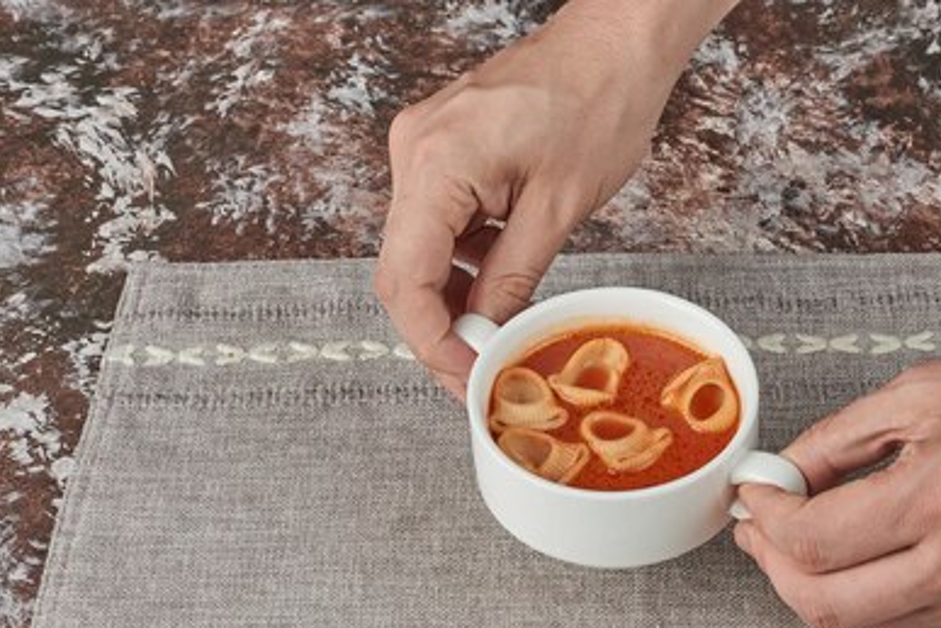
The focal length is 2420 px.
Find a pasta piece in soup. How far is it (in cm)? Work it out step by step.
Position in the image: (543, 453)
Edge pixels: (499, 436), (582, 468)
Size in the image = sqrt((582 - 499)^2 + (468 - 436)^2) = 89 px
Real size: about 3.3 cm
Distance from the camera = focal length * real size / size in the image = 2420 * 3.3 / 89 = 89.7 cm
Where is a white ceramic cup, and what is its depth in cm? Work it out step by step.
Position in the image: (616, 509)
Edge pixels: (453, 329), (740, 517)
Size in the image = sqrt((740 - 453)^2 + (517 - 329)^2) = 343 px
Real size: about 12.5 cm
Distance from the camera = focal length * real size / size in the image = 2420 * 12.5 / 343 = 88.2 cm
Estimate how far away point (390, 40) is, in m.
1.16
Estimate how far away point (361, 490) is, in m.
0.98
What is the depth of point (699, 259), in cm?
105.9
